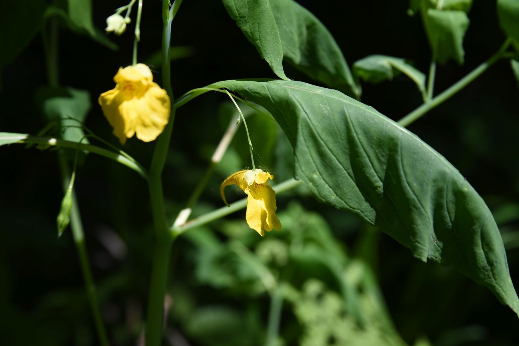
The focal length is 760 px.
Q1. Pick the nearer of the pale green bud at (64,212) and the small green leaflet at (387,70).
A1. pale green bud

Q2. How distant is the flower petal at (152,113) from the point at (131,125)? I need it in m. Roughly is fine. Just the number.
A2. 0.01

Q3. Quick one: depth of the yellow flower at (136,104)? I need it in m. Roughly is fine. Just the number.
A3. 0.30

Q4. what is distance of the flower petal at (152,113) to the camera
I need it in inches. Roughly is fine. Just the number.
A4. 12

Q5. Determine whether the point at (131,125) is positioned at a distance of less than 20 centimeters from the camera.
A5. No.

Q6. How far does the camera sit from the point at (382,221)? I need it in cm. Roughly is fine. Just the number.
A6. 29

